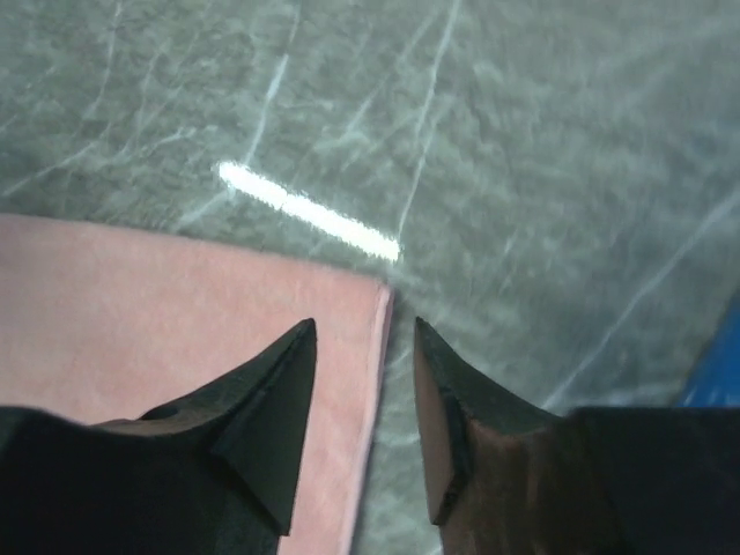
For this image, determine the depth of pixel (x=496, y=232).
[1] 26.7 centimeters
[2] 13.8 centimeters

[1] 26.7 centimeters

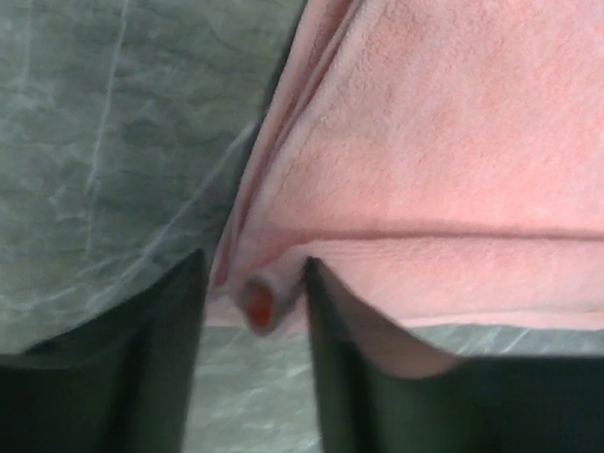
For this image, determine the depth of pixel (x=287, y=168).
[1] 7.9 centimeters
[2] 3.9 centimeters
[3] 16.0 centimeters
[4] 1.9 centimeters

[3] 16.0 centimeters

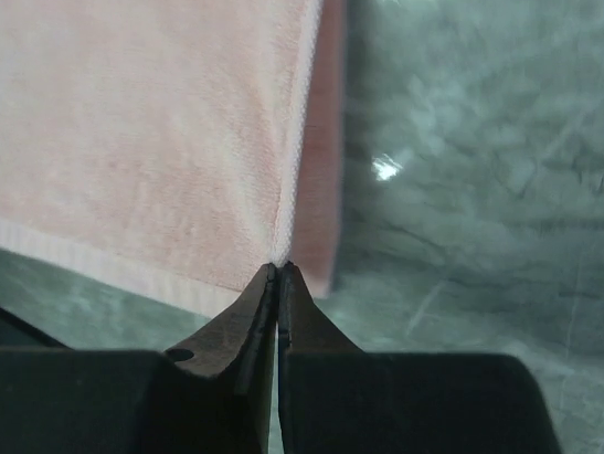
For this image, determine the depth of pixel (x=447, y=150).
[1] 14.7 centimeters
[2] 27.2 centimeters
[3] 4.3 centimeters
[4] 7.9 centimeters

[1] 14.7 centimeters

